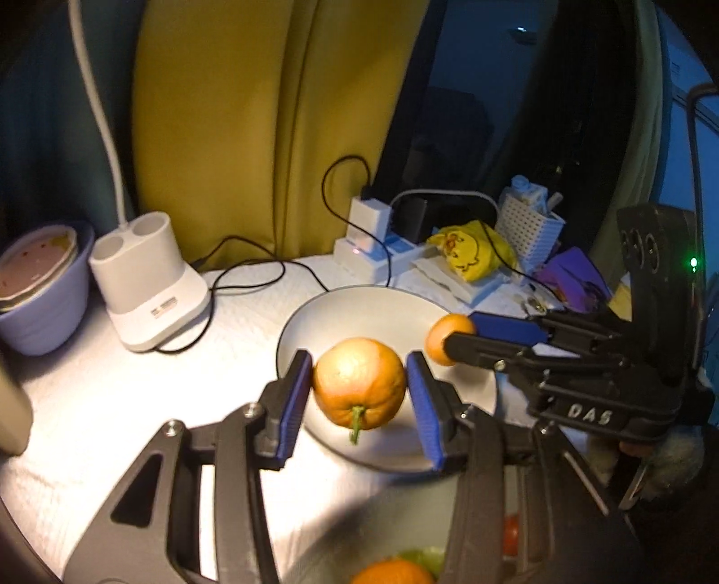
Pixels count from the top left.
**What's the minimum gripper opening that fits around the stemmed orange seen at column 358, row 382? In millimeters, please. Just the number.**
39

